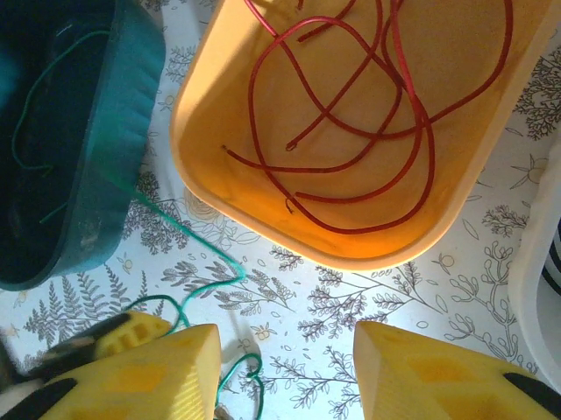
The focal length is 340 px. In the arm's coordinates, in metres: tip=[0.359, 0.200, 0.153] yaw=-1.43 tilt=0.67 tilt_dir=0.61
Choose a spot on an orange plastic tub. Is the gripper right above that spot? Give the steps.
Orange plastic tub: pixel (452, 38)
Spot straight below the gripper: (356, 292)
Error right in the picture ≈ 0.069 m
Error up in the picture ≈ 0.155 m
Picture right, in the arm's axes = (cos(yaw), sin(yaw)) = (cos(-1.43), sin(-1.43)) = (0.140, -0.990)
Picture up, in the arm's axes = (-sin(yaw), cos(yaw)) = (0.990, 0.140)
Move = error right × picture right + error up × picture up = 0.069 × (0.140, -0.990) + 0.155 × (0.990, 0.140) = (0.163, -0.047) m
Goal = tip + move = (0.359, 0.200) + (0.163, -0.047) = (0.522, 0.153) m
Distance to move = √(0.163² + (-0.047)²) = 0.170 m
Lined up (within 0.02 m)? 0.170 ≥ 0.02, so no
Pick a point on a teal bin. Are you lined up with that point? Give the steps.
Teal bin: pixel (81, 101)
Spot straight below the gripper: (356, 292)
Error right in the picture ≈ -0.237 m
Error up in the picture ≈ 0.169 m
Picture right, in the arm's axes = (cos(yaw), sin(yaw)) = (cos(-1.43), sin(-1.43)) = (0.140, -0.990)
Picture up, in the arm's axes = (-sin(yaw), cos(yaw)) = (0.990, 0.140)
Move = error right × picture right + error up × picture up = -0.237 × (0.140, -0.990) + 0.169 × (0.990, 0.140) = (0.134, 0.258) m
Goal = tip + move = (0.359, 0.200) + (0.134, 0.258) = (0.493, 0.458) m
Distance to move = √(0.134² + 0.258²) = 0.291 m
Lined up (within 0.02 m)? 0.291 ≥ 0.02, so no
